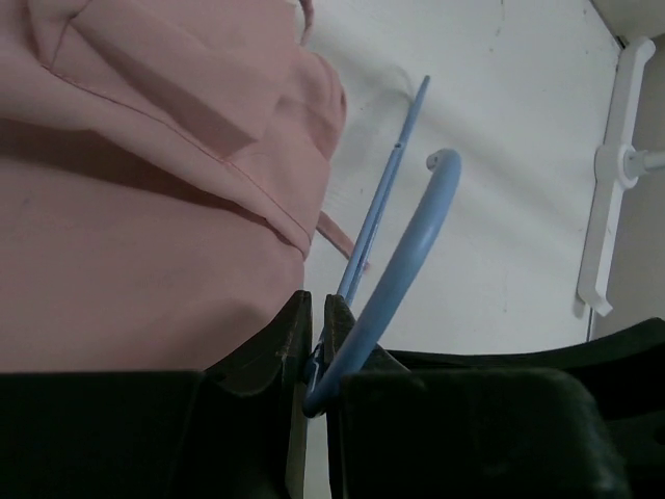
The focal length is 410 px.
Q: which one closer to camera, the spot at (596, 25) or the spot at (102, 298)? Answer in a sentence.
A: Of the spot at (596, 25) and the spot at (102, 298), the one in front from the camera's view is the spot at (102, 298).
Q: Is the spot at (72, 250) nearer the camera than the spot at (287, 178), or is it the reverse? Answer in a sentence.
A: Of the spot at (72, 250) and the spot at (287, 178), the lower depth value goes to the spot at (72, 250).
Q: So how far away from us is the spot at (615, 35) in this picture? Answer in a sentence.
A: The estimated depth of the spot at (615, 35) from the camera is 0.528 m.
